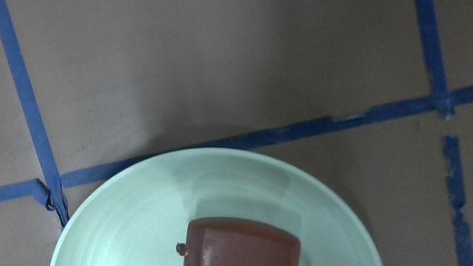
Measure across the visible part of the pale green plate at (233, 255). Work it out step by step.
Physical size ~ 18.2 cm
Edge pixels: (53, 255), (378, 255)
Apparent size = 378 - 53 = 325 px
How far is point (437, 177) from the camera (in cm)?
25.0
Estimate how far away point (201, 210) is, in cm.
25.8
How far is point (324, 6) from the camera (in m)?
0.237
